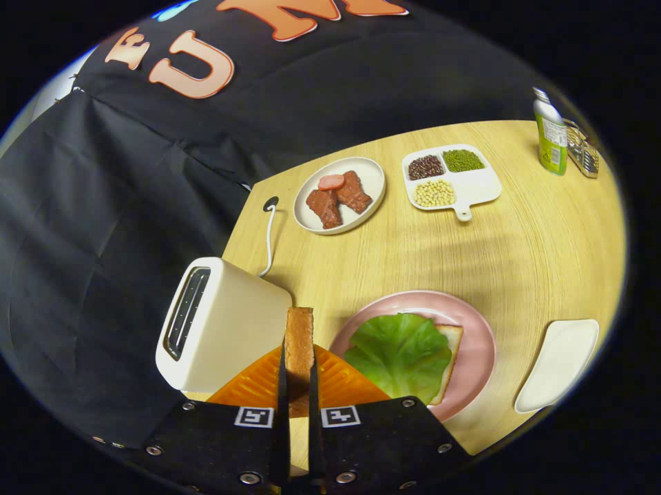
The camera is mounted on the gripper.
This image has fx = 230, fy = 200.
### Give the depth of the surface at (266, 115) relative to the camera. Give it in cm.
Looks like 60.8 cm.

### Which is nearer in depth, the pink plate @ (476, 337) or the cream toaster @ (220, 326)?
It's the pink plate.

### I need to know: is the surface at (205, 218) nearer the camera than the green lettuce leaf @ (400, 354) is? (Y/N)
N

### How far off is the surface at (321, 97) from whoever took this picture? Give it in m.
Approximately 0.513 m.

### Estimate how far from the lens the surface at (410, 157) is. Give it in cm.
Looks like 40.7 cm.

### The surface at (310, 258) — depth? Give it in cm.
I'd say 42.7 cm.

